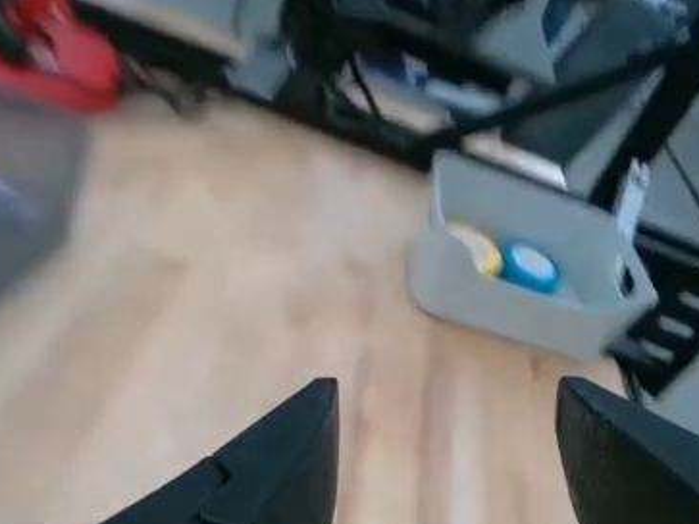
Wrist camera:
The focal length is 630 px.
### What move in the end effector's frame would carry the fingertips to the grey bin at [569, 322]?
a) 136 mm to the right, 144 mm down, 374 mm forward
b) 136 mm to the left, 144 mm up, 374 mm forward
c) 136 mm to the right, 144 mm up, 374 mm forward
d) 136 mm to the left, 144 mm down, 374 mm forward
a)

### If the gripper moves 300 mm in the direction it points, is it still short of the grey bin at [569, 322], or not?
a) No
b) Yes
b)

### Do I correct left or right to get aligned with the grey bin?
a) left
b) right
b)

